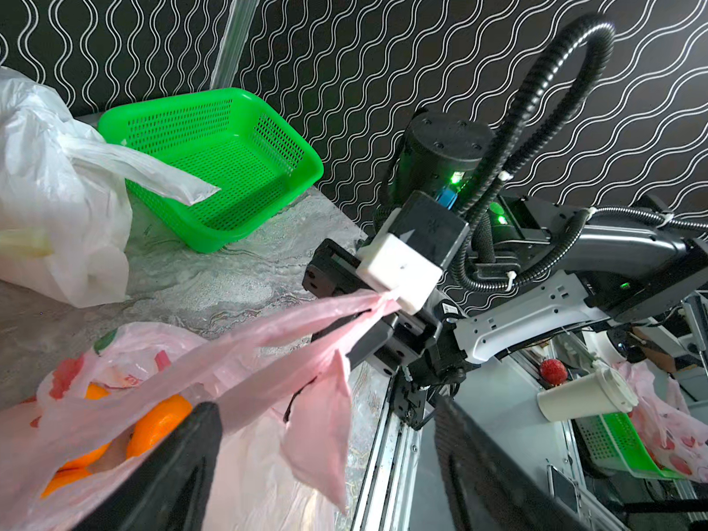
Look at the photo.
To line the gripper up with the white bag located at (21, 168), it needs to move 27.8 centimetres to the left.
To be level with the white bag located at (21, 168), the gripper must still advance 20.6 centimetres.
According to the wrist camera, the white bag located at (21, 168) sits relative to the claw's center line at 3.0 centimetres up.
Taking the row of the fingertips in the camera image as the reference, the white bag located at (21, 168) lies above it.
